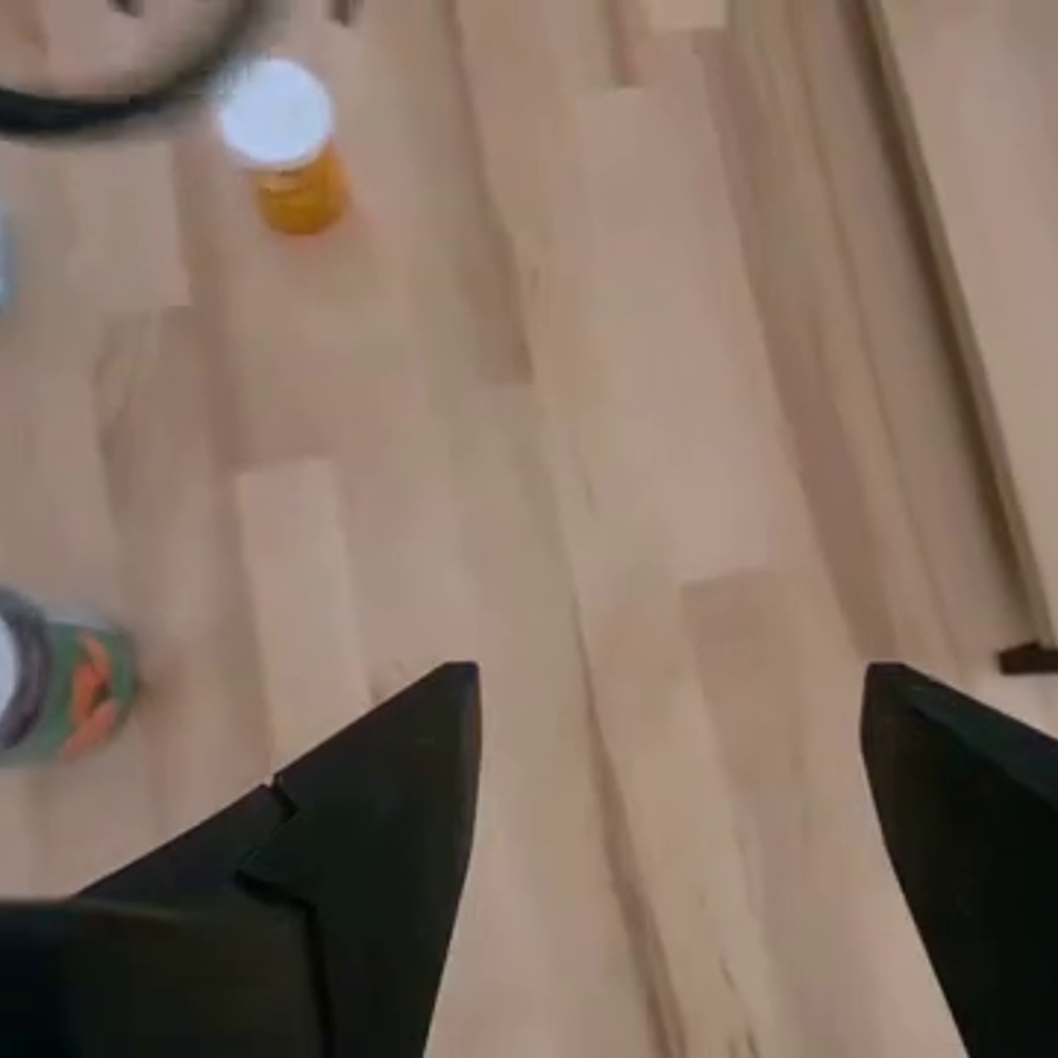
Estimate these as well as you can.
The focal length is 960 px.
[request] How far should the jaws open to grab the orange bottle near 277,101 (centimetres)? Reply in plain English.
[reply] Measured across, the orange bottle near 277,101 comes to 3.7 centimetres.
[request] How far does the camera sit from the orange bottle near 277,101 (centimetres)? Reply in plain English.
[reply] In this image, the depth of the orange bottle near 277,101 is roughly 36.7 centimetres.
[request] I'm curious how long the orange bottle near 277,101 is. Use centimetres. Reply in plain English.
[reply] The maximum extent of the orange bottle near 277,101 is roughly 7.1 centimetres.
